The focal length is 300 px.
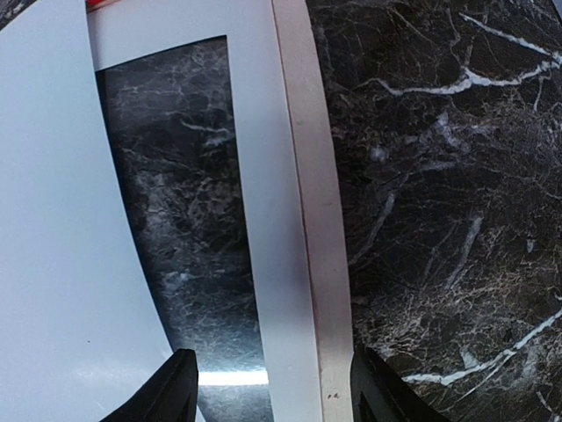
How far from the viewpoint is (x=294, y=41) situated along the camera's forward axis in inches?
5.48

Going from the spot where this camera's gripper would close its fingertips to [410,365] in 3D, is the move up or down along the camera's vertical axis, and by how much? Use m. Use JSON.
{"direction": "down", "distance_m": 0.031}

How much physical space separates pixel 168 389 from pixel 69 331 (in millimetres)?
130

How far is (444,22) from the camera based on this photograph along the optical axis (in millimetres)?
137

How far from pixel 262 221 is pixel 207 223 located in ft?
0.09

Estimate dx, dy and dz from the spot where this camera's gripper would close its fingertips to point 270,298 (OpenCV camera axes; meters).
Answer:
(-0.002, -0.011, 0.046)

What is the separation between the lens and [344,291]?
5.43 inches

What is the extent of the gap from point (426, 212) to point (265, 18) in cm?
13.2

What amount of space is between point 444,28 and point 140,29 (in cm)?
18.1

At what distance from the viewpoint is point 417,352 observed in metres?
0.14

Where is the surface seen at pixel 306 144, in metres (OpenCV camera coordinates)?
(0.016, -0.031, 0.139)

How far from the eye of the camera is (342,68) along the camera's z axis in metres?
0.14

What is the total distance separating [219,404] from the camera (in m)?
0.14

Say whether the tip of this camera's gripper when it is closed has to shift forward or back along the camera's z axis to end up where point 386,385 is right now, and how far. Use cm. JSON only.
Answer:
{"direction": "back", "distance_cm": 2.7}

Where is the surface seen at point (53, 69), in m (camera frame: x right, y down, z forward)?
(-0.147, -0.095, 0.149)

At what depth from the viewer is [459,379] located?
0.439ft

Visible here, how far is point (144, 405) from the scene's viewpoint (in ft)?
0.19

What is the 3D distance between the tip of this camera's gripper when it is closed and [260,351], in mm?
51

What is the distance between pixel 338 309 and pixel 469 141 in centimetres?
11.2

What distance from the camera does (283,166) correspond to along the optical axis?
13.9cm

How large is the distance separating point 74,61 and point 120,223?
11.3cm

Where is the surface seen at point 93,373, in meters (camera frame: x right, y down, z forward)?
(-0.112, 0.100, 0.146)
